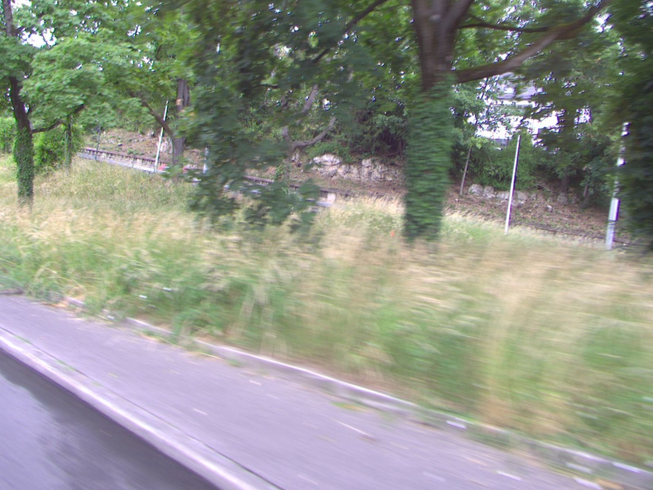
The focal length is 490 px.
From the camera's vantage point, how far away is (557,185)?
42.1 meters

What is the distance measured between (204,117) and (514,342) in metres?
6.86

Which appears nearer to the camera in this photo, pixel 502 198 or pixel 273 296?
pixel 273 296

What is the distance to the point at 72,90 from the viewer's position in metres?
11.8

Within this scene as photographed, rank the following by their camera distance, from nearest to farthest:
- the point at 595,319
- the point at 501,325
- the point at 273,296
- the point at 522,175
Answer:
the point at 501,325 < the point at 595,319 < the point at 273,296 < the point at 522,175

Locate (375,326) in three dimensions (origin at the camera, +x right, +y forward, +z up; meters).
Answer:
(0.50, 4.98, -0.79)

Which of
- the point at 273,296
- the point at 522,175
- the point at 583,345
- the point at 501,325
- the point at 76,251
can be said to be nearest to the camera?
the point at 501,325

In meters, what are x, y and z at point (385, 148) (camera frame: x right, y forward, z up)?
(5.25, 43.34, 8.26)

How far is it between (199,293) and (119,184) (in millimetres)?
24834

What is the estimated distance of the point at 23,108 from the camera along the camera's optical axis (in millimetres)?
16421

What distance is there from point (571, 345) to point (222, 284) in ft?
11.9

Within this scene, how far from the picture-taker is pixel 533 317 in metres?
4.73

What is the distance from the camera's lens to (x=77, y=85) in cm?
1220

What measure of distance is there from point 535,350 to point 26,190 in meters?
17.9

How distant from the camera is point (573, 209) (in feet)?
132

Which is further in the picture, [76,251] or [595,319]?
[76,251]

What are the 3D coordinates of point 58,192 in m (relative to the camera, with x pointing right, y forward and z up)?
(-15.26, 27.34, 2.86)

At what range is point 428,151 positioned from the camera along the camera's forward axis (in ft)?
28.6

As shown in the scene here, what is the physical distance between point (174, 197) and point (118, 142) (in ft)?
101

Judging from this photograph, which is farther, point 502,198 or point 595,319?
point 502,198

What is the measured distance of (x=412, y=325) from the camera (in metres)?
4.68

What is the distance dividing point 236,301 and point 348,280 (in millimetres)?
1413

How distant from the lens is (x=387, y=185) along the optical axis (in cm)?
4280
